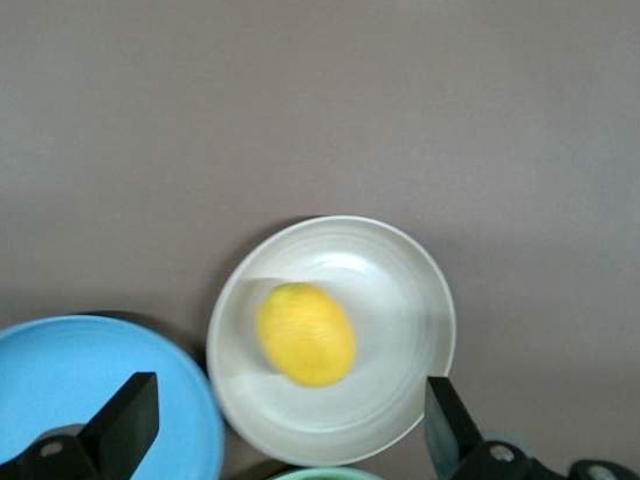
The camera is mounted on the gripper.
How wide does the hand have to open to take the lemon? I need it in cm.
6.2
Could you check which is nearer to the camera, the lemon or the beige plate?
lemon
